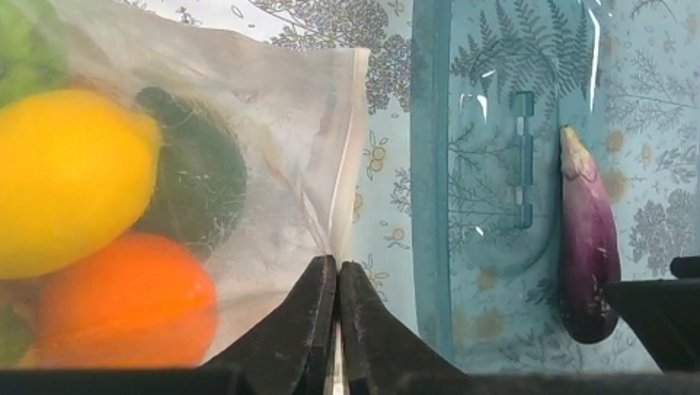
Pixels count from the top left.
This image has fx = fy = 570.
### i need the depth for the eggplant
Give it in centimetres. Roughly is fine.
About 44 cm.

### From this photo, how wide is the eggplant in centimetres? Roughly is fine.
About 4 cm.

### How far off is the food seen at (131, 305) from whoever took this picture in centimetres? Roughly is fine.
About 25 cm.

### how long the eggplant in real life
Give it in centimetres. Roughly is fine.
About 15 cm.

